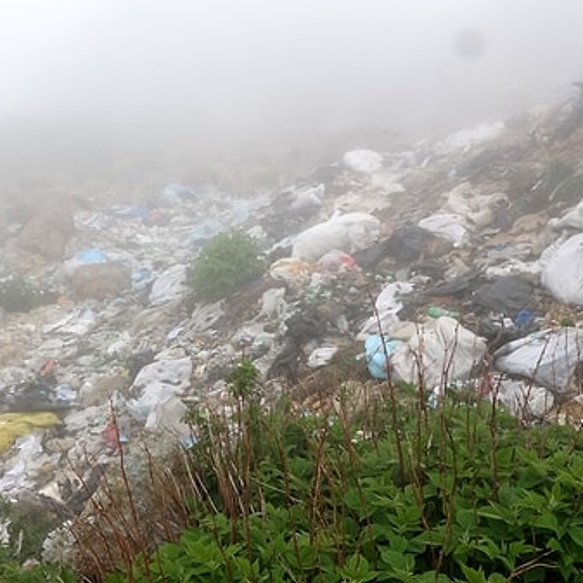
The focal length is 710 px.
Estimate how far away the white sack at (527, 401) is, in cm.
323.4
